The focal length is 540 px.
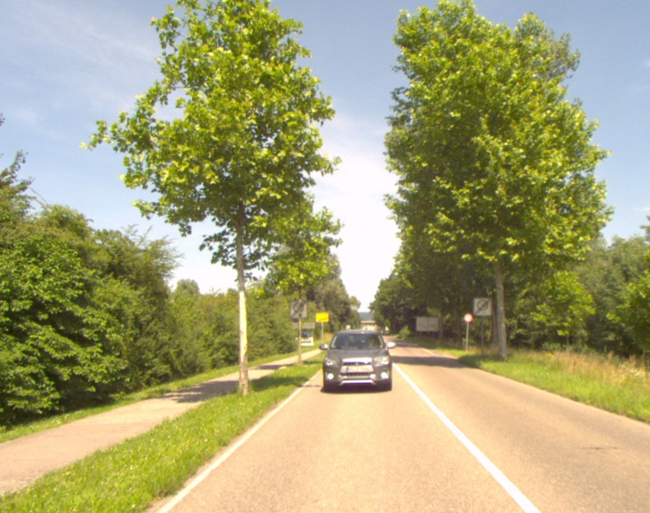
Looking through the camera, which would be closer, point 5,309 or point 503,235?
point 5,309

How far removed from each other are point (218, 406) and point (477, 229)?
13623 mm

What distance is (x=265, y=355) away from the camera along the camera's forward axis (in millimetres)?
36665

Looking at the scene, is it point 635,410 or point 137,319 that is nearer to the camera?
point 635,410

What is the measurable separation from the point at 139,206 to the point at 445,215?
1332 centimetres

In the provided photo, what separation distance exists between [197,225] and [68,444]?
5544 millimetres

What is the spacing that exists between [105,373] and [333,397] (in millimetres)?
5880

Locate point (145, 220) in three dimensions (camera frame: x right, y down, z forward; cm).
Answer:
(-433, -79, 1379)

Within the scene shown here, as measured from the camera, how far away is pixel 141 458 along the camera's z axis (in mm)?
7261

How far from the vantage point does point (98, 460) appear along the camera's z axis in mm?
7604

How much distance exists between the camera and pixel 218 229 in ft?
46.1

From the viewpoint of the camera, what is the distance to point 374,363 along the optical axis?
537 inches

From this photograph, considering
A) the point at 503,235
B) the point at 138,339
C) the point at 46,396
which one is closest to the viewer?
the point at 46,396

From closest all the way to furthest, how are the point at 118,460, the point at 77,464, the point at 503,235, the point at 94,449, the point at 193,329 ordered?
the point at 118,460, the point at 77,464, the point at 94,449, the point at 503,235, the point at 193,329

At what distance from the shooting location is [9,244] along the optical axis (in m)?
12.2

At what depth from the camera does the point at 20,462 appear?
25.9 feet

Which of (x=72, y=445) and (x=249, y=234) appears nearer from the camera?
(x=72, y=445)

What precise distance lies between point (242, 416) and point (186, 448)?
9.10 ft

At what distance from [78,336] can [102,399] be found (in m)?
1.72

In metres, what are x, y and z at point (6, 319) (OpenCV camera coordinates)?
(-6.73, 1.42, 11.91)

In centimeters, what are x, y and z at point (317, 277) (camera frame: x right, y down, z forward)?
(-23, 94, 2202)

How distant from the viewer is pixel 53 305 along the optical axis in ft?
40.2

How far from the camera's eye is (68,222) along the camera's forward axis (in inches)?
635
